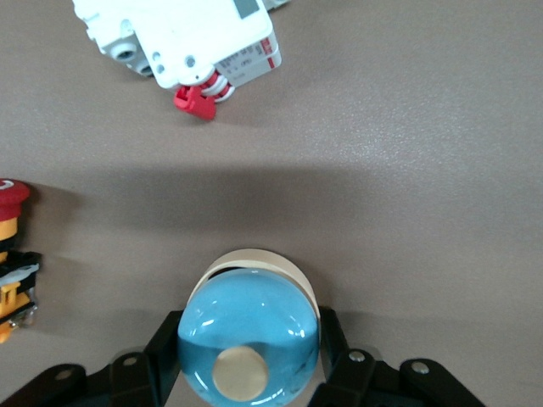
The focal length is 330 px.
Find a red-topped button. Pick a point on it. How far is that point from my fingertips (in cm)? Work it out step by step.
Where the fingertips would meet: pixel (251, 324), depth ~ 16.4 cm
Red-topped button: pixel (13, 191), depth ~ 14.7 cm
Forward = object depth - fingertip depth = 14.7 - 16.4 = -1.7 cm
Right of the fingertips ~ -10.6 cm
Down from the fingertips ~ -6.6 cm
Distance = sqrt(forward**2 + right**2 + down**2) = sqrt((-1.7)**2 + (-10.6)**2 + (-6.6)**2) = 12.6 cm
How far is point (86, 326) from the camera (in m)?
0.167
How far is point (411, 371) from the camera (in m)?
0.101
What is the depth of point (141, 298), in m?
0.162
